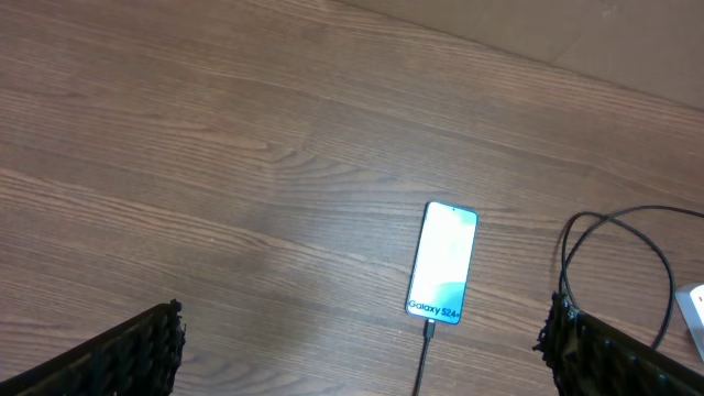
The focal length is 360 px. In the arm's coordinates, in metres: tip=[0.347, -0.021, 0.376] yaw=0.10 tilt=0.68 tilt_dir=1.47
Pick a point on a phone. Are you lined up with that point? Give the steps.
Phone: pixel (448, 231)
Spot straight below the gripper: (305, 285)
Gap right in the picture ≈ 0.193 m
Gap up in the picture ≈ 0.073 m
Picture right, in the arm's axes = (cos(yaw), sin(yaw)) = (cos(0.10), sin(0.10)) = (0.995, 0.100)
Picture up, in the arm's axes = (-sin(yaw), cos(yaw)) = (-0.100, 0.995)
Move = gap right × picture right + gap up × picture up = 0.193 × (0.995, 0.100) + 0.073 × (-0.100, 0.995) = (0.185, 0.092) m
New position = tip + move = (0.347, -0.021) + (0.185, 0.092) = (0.532, 0.071) m
Length of the move = √(0.185² + 0.092²) = 0.207 m
Lined up (within 0.02 m)? 0.207 ≥ 0.02, so no
